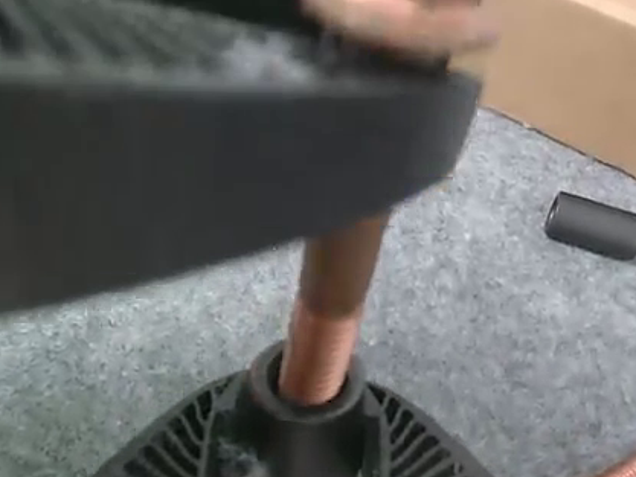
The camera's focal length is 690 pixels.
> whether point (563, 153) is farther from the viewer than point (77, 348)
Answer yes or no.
Yes.
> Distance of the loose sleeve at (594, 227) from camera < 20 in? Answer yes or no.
Yes.
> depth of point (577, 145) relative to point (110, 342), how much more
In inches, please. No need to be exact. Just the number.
2
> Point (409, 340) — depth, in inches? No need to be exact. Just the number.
10
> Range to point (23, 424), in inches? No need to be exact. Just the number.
9
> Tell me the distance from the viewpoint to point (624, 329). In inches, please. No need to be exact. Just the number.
10
